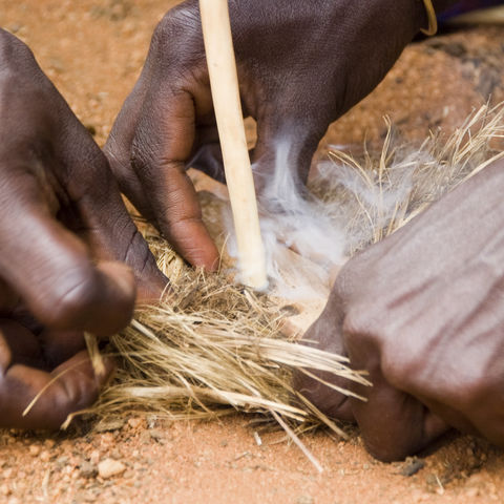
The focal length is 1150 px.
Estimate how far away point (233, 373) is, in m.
0.464
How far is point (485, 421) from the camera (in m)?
0.408
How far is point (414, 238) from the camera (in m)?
0.423
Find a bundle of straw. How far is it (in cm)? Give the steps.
Position in the image: (246, 327)
Endpoints: (101, 418), (501, 109)
Apparent size = sqrt((501 - 101)^2 + (418 - 109)^2) = 505 px
Physical size: about 21.0 cm
Depth = focal length * physical size / apparent size = 1150 * 21.0 / 505 = 47.8 cm
